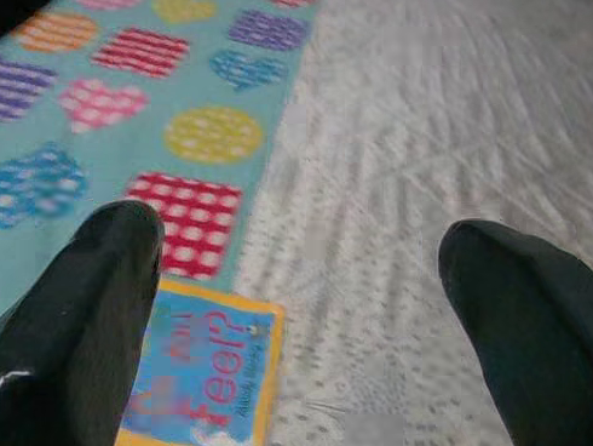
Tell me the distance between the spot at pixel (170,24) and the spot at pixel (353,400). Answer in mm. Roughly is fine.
717
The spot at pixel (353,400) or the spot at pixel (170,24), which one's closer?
spot at pixel (353,400)
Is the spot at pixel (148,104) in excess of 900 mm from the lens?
No.
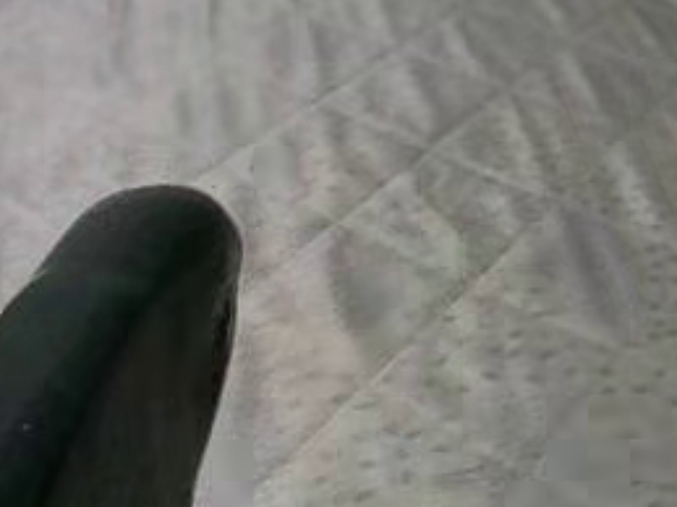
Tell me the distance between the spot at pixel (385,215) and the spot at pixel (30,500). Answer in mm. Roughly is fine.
602
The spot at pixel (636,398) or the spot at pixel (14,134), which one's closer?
spot at pixel (636,398)
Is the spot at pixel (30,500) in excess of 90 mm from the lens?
No.
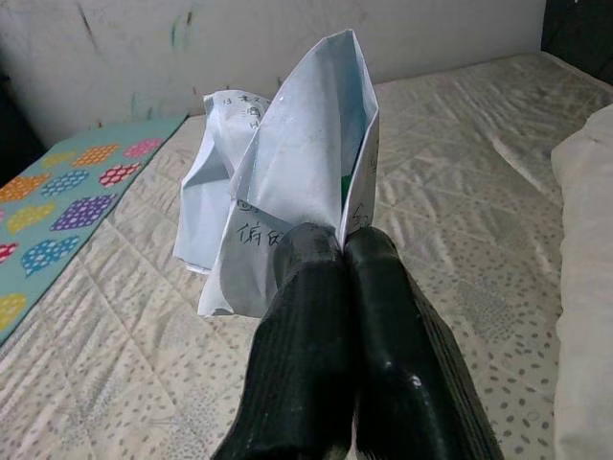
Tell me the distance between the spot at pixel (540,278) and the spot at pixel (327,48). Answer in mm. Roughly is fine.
548
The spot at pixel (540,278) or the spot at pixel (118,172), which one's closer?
spot at pixel (540,278)
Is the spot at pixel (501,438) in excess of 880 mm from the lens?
No.
